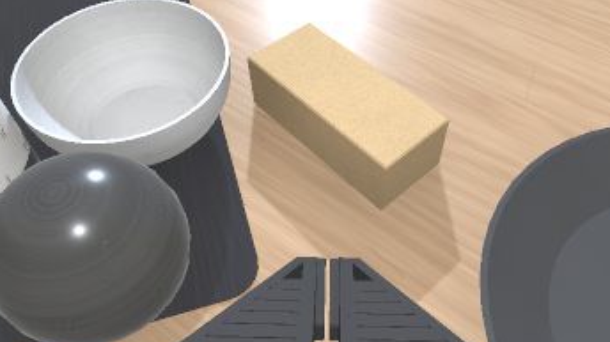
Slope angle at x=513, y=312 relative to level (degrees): 32
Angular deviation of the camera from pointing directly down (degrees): 37
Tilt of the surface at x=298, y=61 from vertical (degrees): 90
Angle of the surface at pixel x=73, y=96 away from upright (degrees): 41
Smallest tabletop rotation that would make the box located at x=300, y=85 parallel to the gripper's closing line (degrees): 46
